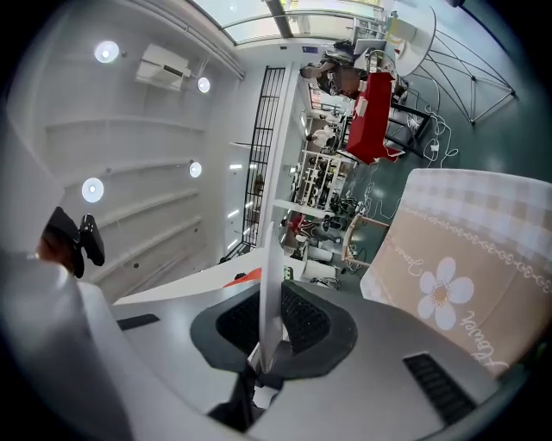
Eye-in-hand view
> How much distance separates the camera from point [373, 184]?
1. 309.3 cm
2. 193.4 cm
2
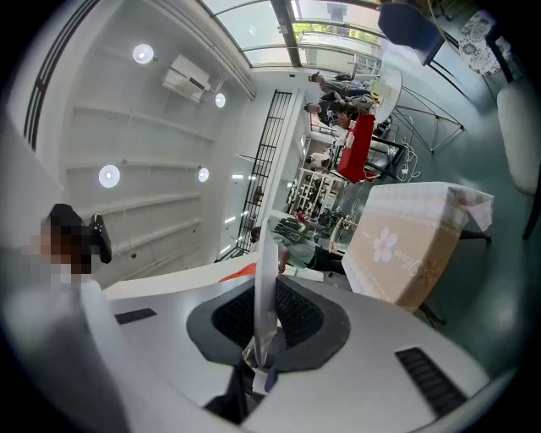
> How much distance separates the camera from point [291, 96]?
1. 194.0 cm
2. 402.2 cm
2
